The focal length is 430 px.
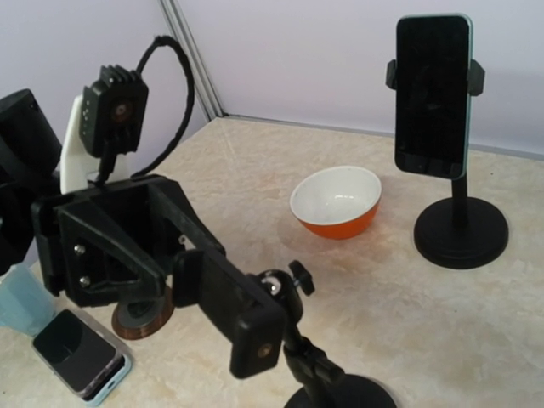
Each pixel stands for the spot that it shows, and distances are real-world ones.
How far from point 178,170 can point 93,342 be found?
419 millimetres

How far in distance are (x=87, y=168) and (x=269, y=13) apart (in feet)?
1.929

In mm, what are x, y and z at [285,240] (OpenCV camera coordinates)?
(24, 50, 586)

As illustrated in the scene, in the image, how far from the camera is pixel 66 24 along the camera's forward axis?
2.418 ft

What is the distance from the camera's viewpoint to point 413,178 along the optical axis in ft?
1.985

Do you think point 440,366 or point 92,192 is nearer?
point 92,192

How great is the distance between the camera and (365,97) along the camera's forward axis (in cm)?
73.1

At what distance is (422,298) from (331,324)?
10.1 centimetres

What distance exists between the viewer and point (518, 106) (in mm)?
560

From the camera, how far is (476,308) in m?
0.412

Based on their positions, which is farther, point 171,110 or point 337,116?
point 171,110

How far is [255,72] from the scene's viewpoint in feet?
2.855

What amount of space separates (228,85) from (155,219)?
718 millimetres

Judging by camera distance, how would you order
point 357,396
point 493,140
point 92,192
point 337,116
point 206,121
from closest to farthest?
point 92,192, point 357,396, point 493,140, point 337,116, point 206,121

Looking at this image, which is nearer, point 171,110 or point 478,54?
point 478,54

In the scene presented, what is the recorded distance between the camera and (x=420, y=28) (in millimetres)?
352

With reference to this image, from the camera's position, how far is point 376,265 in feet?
1.645

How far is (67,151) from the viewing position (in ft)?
0.835

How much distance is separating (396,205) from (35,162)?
0.443 meters

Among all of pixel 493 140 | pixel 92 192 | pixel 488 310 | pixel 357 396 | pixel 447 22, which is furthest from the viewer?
pixel 493 140

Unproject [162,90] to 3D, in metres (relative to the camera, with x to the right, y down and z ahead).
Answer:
(-0.233, -0.252, 0.931)

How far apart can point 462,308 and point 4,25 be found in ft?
2.672

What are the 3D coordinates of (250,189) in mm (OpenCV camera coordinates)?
(-29, -25, 711)
